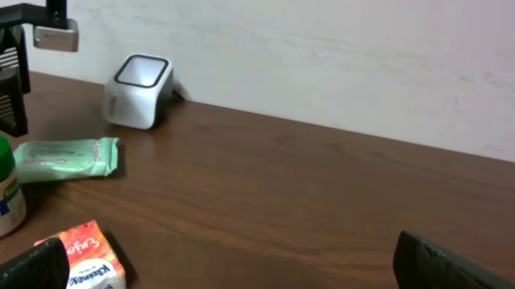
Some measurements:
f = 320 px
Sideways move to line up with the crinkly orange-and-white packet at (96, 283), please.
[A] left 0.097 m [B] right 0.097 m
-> A
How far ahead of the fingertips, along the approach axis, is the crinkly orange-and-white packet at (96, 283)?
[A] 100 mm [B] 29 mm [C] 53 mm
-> A
